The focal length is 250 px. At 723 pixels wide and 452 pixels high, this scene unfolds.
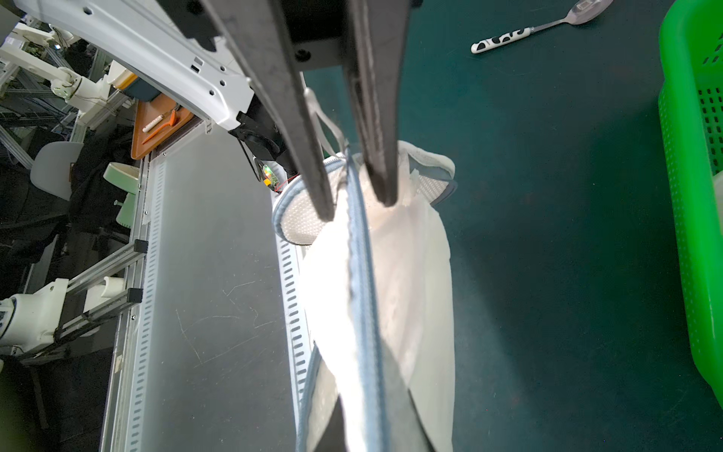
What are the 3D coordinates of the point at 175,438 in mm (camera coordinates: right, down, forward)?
(-320, 333, 414)

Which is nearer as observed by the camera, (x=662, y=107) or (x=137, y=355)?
(x=662, y=107)

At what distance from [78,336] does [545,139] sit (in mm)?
1050

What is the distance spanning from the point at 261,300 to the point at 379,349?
0.42 m

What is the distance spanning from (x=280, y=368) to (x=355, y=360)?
382mm

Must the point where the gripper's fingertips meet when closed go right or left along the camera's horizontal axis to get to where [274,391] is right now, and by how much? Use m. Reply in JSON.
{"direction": "left", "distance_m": 0.143}

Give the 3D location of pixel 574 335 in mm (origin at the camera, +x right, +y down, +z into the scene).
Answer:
(214, 114, 267)

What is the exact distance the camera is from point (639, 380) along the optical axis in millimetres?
239

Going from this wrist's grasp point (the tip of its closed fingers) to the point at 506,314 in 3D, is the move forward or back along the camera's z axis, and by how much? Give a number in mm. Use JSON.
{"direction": "forward", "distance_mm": 200}

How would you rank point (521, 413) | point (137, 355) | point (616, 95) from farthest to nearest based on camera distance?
point (137, 355), point (616, 95), point (521, 413)

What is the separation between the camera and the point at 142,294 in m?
0.57

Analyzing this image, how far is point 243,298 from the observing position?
0.45 meters

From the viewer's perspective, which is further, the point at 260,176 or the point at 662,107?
the point at 260,176

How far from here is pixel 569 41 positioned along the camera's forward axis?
1.202 ft

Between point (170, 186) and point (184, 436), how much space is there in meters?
0.54

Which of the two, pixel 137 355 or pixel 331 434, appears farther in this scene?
pixel 137 355

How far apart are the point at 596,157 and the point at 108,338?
0.96m

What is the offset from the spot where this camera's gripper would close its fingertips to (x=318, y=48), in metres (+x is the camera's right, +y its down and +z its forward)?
(-0.023, -0.117, 0.011)

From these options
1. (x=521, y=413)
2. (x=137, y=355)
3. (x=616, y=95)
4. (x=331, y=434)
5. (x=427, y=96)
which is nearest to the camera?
(x=331, y=434)

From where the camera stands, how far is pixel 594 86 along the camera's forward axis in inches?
13.17

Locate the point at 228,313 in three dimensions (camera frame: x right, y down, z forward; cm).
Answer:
(-25.6, 15.7, 45.5)

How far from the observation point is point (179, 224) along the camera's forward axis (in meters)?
0.60

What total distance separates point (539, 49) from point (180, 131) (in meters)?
0.89

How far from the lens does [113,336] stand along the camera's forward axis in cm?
56.8

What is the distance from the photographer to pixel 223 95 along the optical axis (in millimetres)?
314

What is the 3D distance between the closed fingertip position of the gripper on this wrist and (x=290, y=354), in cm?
34.1

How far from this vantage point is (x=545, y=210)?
1.027ft
